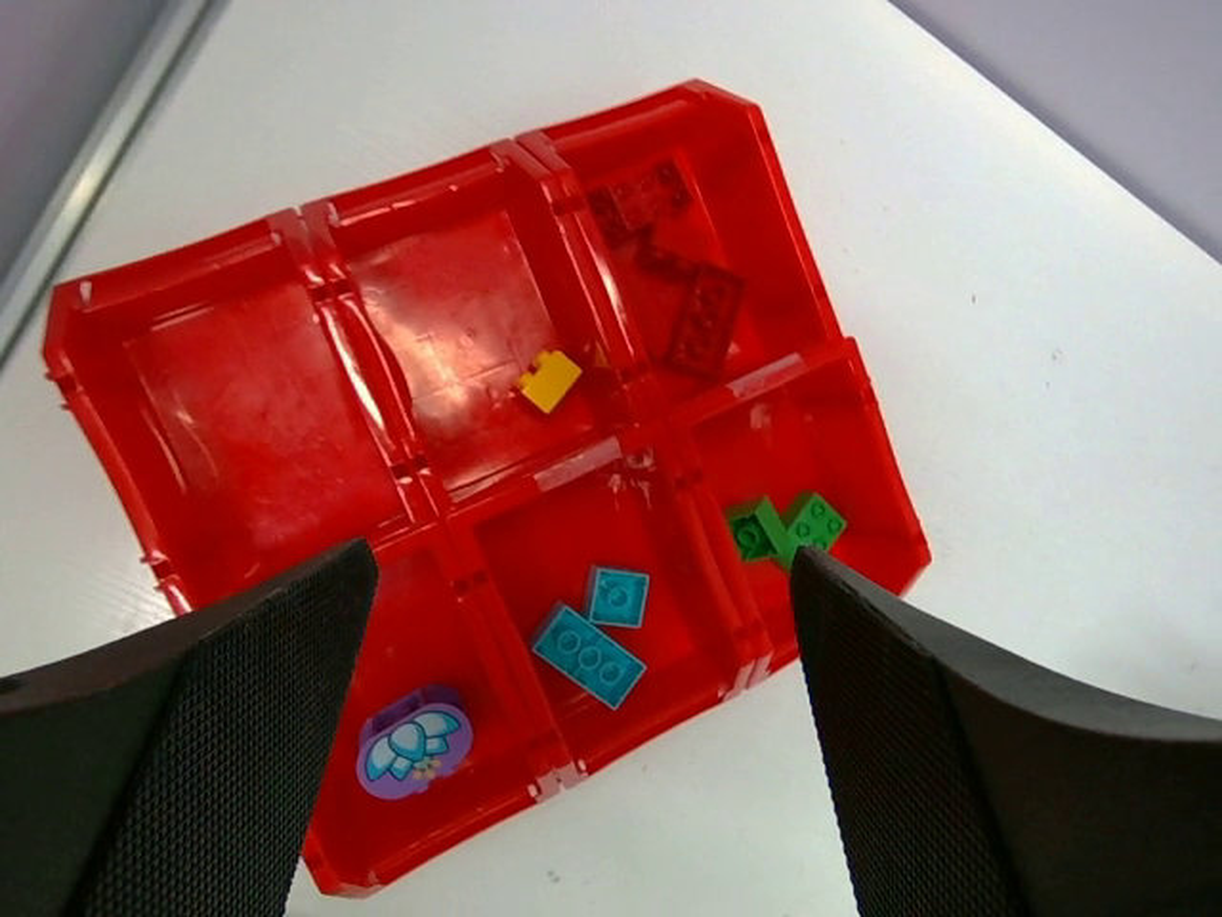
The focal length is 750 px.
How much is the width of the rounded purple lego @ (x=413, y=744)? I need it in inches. About 2.4 in.
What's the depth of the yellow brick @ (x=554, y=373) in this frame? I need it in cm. About 41.4 cm.
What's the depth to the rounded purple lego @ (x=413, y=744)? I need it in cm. About 39.4 cm.
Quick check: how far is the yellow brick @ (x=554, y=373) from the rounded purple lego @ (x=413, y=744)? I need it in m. About 0.212 m.
